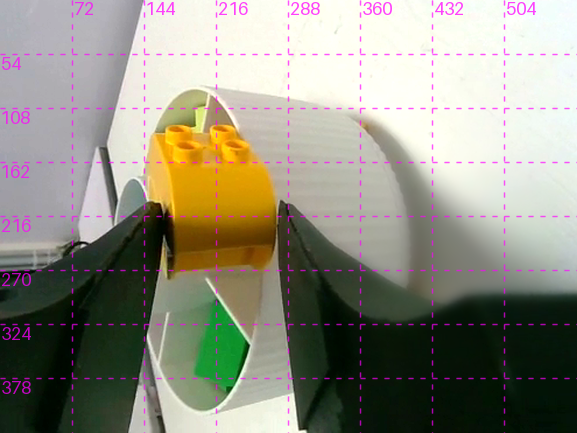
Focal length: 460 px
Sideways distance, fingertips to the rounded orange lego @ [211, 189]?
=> 0.1 inches left.
